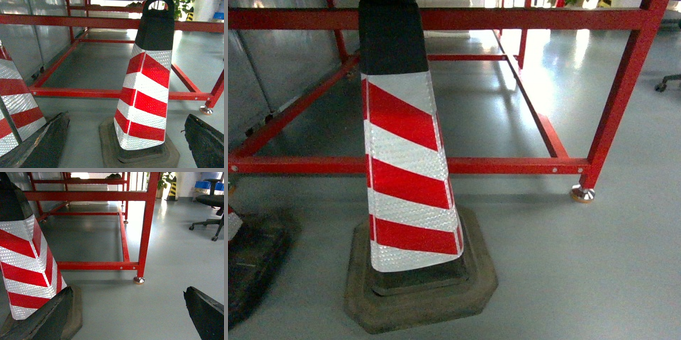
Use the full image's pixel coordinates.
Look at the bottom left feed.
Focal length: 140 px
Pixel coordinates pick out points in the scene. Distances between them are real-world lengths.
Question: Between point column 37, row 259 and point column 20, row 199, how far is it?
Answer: ~208 mm.

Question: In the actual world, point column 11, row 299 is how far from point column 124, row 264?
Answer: ~603 mm.

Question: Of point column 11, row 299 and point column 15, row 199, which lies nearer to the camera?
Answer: Point column 15, row 199.

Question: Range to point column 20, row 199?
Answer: ~459 mm.

